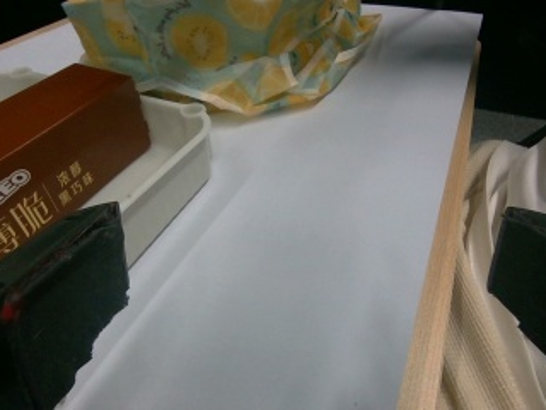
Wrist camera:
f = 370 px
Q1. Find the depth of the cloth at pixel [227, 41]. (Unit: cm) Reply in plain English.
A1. Relative to the camera, the cloth at pixel [227, 41] sits at a depth of 28.3 centimetres.

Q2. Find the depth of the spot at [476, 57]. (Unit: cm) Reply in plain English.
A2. Relative to the camera, the spot at [476, 57] sits at a depth of 37.4 centimetres.

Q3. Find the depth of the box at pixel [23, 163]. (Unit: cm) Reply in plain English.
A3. Relative to the camera, the box at pixel [23, 163] sits at a depth of 18.2 centimetres.

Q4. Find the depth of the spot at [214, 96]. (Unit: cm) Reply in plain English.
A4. Relative to the camera, the spot at [214, 96] sits at a depth of 27.7 centimetres.

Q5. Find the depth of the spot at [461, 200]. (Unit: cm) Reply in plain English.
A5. Relative to the camera, the spot at [461, 200] sits at a depth of 22.6 centimetres.

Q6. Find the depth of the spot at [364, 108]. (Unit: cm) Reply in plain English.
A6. Relative to the camera, the spot at [364, 108] sits at a depth of 30.4 centimetres.

